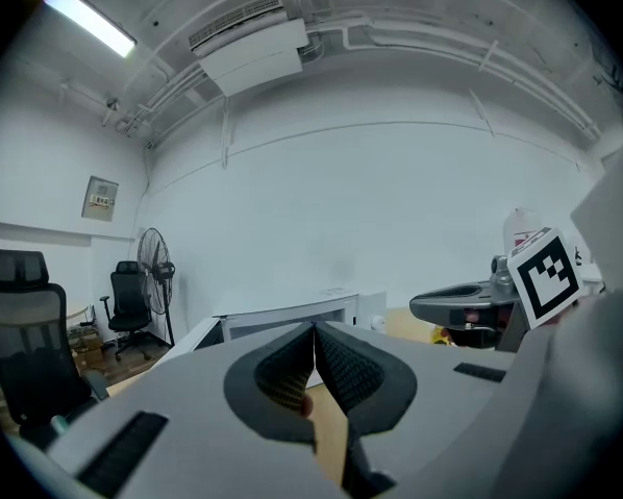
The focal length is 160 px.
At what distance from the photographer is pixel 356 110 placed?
41.64 inches

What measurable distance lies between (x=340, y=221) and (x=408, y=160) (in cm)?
70.6

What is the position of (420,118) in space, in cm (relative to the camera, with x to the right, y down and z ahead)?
(93.4, -111.9, 93.7)

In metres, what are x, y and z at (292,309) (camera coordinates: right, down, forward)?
(-0.042, 0.132, 0.330)

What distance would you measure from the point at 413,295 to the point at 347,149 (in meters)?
1.15

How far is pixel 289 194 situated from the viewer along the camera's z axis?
1.14m

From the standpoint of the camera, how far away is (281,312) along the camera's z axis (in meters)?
0.32

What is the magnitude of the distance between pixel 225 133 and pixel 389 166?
5.252ft

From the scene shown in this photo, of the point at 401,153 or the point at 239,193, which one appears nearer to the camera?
the point at 401,153

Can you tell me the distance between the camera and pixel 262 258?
3.808 feet

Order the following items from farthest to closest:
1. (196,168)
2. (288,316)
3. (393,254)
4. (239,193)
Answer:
(196,168), (239,193), (393,254), (288,316)

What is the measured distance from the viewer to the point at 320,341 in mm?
98

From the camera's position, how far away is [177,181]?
1469 mm

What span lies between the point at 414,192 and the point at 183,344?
51.07 inches

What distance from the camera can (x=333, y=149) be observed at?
1.08 m

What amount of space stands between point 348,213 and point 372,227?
0.19 metres

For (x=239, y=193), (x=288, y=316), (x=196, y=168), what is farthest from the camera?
(x=196, y=168)

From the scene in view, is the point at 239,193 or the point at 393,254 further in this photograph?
the point at 239,193

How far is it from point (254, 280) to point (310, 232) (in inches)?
22.42

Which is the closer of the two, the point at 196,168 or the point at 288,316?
the point at 288,316

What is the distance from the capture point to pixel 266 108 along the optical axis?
125.9 cm

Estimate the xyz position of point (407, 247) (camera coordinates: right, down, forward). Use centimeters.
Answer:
(63.6, -1.2, 94.4)

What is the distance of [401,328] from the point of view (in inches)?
25.24
